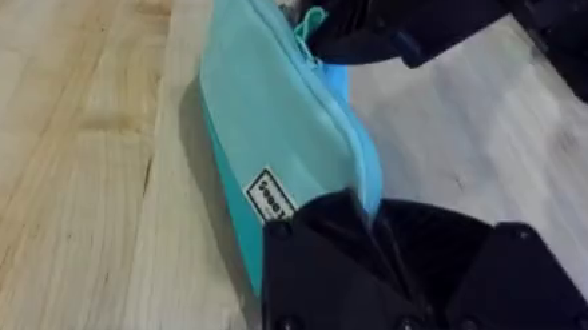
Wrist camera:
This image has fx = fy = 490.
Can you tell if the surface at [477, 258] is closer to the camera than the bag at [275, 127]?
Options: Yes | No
Yes
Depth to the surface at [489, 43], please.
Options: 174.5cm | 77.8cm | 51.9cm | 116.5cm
51.9cm
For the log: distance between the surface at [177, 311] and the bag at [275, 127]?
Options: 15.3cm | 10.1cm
10.1cm
